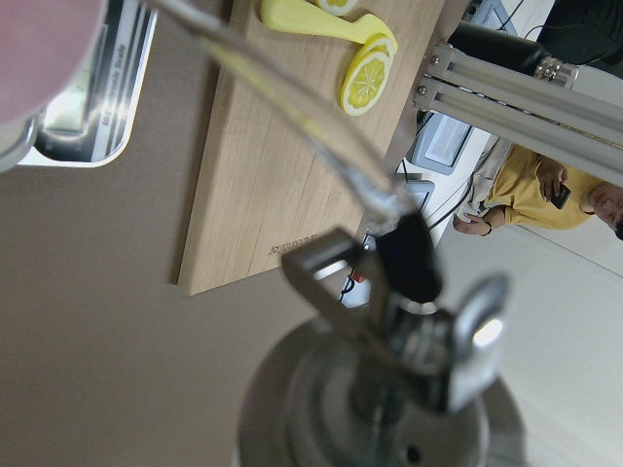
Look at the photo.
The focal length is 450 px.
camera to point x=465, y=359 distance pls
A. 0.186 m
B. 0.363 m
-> A. 0.186 m
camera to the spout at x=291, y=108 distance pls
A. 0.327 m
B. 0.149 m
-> A. 0.327 m
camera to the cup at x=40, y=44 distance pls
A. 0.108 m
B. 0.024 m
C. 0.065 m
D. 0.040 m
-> A. 0.108 m
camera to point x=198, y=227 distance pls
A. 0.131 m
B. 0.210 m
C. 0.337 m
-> C. 0.337 m
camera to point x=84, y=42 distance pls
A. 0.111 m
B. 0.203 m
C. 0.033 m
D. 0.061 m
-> A. 0.111 m
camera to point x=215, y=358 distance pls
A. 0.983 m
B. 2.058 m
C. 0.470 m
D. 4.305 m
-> C. 0.470 m
